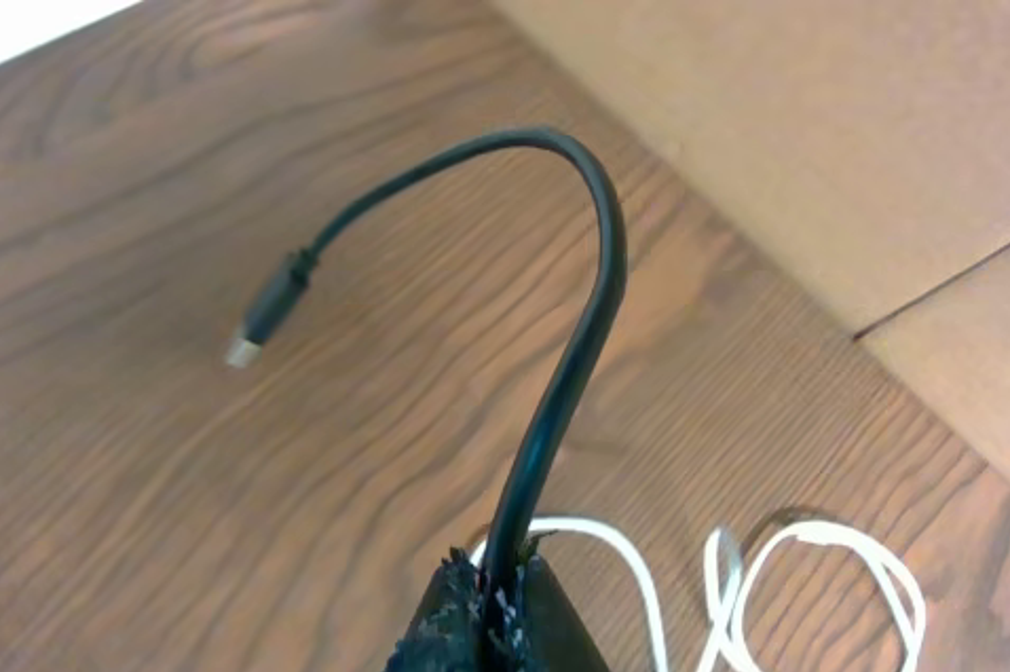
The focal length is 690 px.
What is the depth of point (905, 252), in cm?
34.6
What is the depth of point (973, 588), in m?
0.349
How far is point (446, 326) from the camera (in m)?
0.351
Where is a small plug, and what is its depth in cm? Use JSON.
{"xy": [286, 286], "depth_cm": 34.4}
